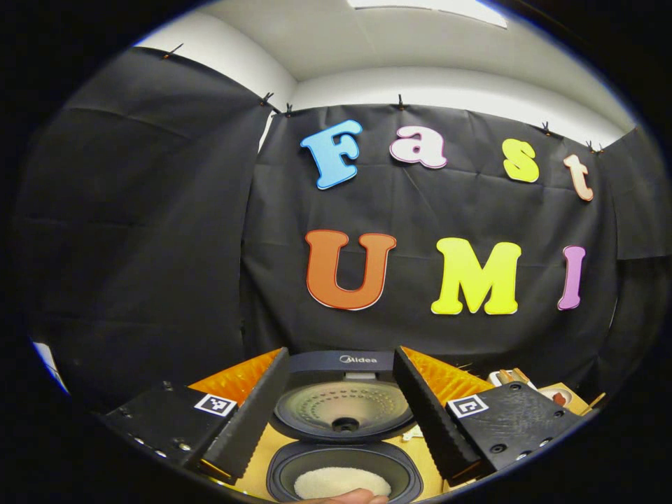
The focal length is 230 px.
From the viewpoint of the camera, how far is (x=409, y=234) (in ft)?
2.488

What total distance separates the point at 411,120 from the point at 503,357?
121.2cm

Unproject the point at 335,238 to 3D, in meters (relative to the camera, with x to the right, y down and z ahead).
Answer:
(-0.002, -0.056, 0.810)

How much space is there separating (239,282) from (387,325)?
594mm

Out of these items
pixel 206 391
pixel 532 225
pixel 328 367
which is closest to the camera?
pixel 206 391

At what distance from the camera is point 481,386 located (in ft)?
0.251

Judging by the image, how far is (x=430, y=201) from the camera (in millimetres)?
759

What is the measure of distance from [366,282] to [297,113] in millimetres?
1024

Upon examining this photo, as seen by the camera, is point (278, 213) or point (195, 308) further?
point (278, 213)

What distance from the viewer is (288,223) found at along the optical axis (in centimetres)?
85.3

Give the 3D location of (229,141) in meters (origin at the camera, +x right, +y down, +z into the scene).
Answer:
(-0.445, -0.514, 0.743)

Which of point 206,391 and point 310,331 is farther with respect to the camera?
point 310,331

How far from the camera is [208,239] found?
71.8 cm

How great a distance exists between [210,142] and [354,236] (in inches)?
28.03

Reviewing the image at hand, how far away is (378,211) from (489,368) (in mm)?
825

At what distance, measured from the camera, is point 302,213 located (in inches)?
33.95

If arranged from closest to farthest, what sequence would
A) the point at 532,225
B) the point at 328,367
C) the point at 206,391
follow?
1. the point at 206,391
2. the point at 328,367
3. the point at 532,225

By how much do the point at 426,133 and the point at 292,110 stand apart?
758 millimetres

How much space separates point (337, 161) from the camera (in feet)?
2.837

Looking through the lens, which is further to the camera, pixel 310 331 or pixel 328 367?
pixel 310 331

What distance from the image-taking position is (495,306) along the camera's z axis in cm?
63.5

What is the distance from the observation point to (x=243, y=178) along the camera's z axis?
82.4 cm

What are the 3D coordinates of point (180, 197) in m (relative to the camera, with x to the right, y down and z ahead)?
(-0.540, -0.212, 0.613)
